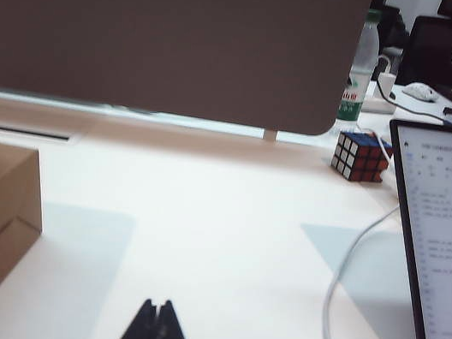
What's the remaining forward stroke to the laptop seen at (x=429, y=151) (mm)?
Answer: 244 millimeters.
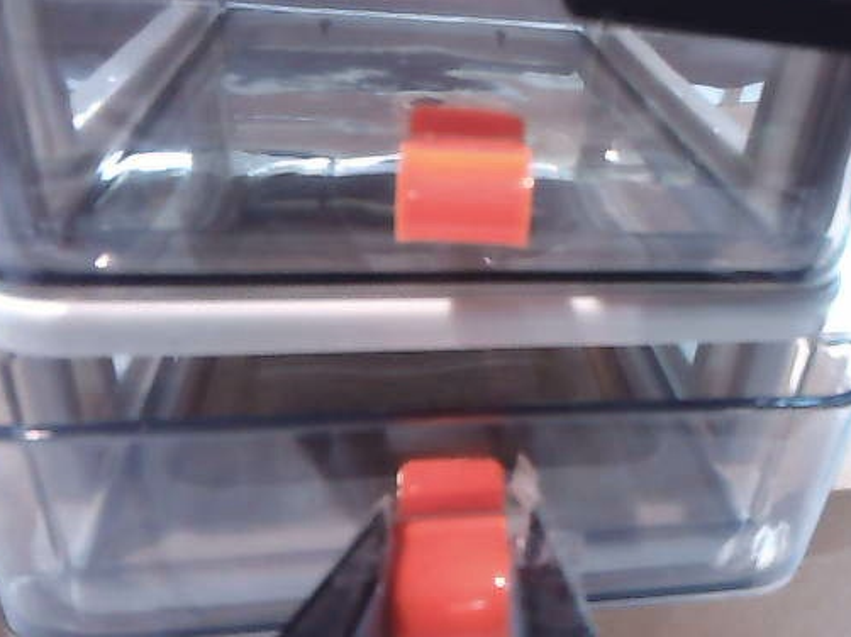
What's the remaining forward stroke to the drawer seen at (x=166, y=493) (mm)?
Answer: 21 millimeters.
